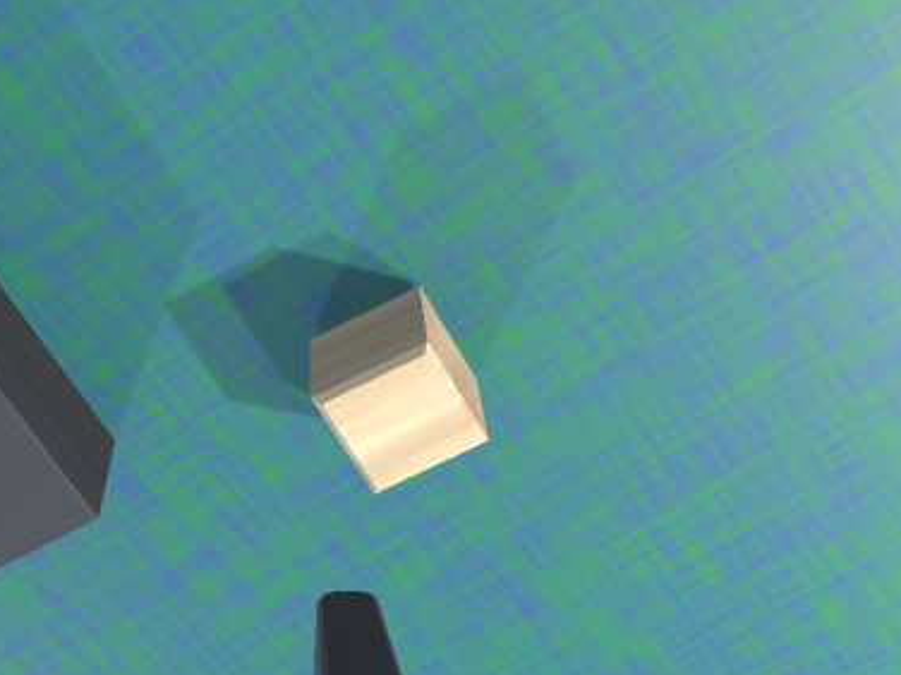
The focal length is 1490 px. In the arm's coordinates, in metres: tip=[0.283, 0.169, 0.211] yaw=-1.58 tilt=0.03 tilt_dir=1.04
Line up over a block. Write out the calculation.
Block: at (396, 391)
Going straight down, the gripper lands at: (208, 122)
Error right in the picture ≈ 0.028 m
Error up in the picture ≈ -0.034 m
Picture right, in the arm's axes = (cos(yaw), sin(yaw)) = (cos(-1.58), sin(-1.58)) = (-0.009, -1.000)
Picture up, in the arm's axes = (-sin(yaw), cos(yaw)) = (1.000, -0.009)
Move = error right * picture right + error up * picture up = 0.028 * (-0.009, -1.000) + (-0.034) * (1.000, -0.009) = (-0.034, -0.028) m
Goal = tip + move = (0.283, 0.169) + (-0.034, -0.028) = (0.249, 0.141) m
Distance to move = sqrt((-0.034)^2 + (-0.028)^2) = 0.044 m
Lined up before moving (within 0.02 m)? 0.044 >= 0.02, so no
